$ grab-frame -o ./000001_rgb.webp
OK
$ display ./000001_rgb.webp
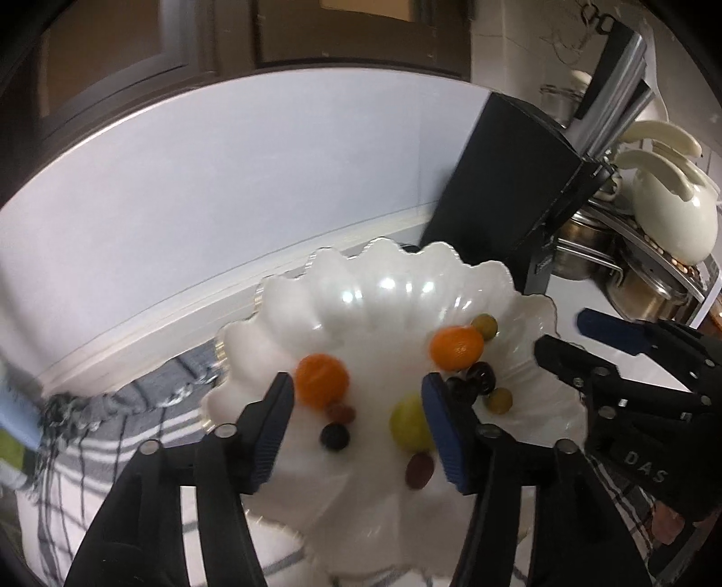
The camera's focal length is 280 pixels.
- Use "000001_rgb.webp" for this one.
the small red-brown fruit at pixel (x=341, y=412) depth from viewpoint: 20 centimeters.
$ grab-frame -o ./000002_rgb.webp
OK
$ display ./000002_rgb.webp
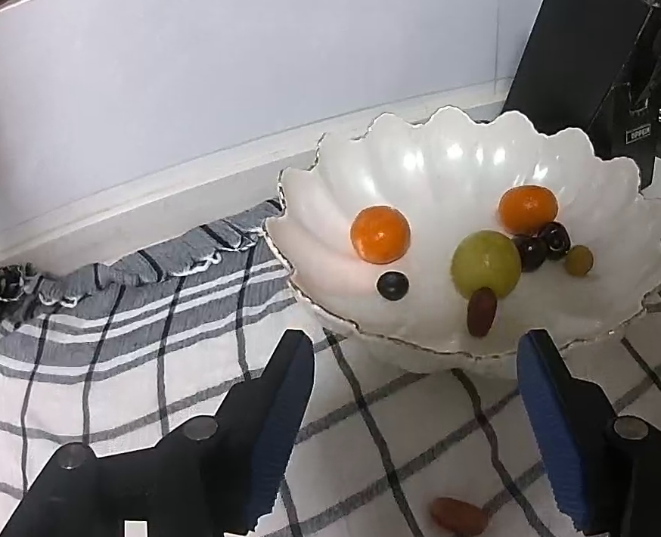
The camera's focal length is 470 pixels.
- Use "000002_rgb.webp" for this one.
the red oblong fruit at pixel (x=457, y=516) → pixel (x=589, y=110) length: 34 centimeters.
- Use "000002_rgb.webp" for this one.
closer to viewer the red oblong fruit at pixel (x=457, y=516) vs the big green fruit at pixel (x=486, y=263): The red oblong fruit.
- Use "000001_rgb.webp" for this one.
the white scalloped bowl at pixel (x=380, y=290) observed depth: 28 centimeters.
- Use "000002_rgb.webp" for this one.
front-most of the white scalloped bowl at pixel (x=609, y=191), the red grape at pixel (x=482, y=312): The red grape.
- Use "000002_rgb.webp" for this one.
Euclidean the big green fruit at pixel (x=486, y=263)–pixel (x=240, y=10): 28 centimeters.
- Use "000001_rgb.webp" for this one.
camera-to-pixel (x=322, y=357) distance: 21 centimeters.
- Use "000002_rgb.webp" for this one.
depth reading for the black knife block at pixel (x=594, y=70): 32 centimeters.
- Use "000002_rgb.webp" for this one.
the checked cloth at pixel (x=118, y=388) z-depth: 30 centimeters.
